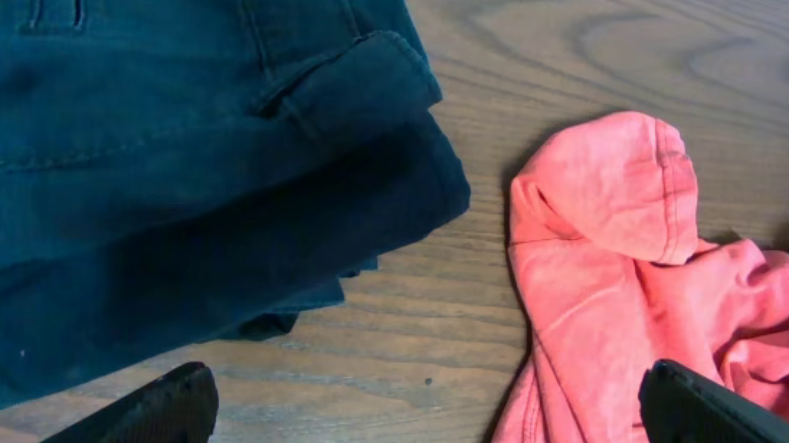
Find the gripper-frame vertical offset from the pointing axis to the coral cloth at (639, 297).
Move 4.2 inches down.
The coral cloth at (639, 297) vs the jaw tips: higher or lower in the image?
The coral cloth at (639, 297) is higher in the image.
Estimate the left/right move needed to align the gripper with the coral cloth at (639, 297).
That's 5.3 inches to the right.
